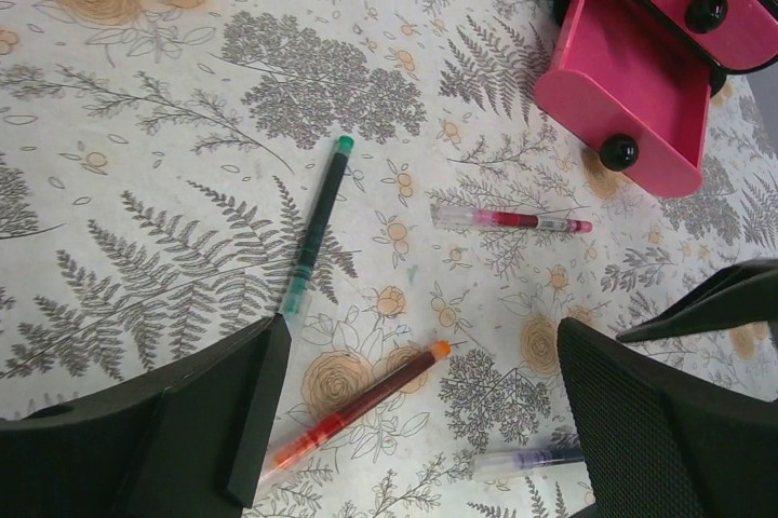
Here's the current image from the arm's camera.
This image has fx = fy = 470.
[request] Which direction in the camera image, left or right, would you advise sending the gripper so it ends up nearer the pink pen at (512, 220)?
[reply] right
[request] In standard pixel coordinates, does the orange-red pen at (361, 405) have a smaller x-coordinate than the pink pen at (512, 220)?
[reply] yes
[request] Which sideways error, left or right from the camera's view, does the gripper have when the green pen at (318, 227) is the reference?
[reply] right
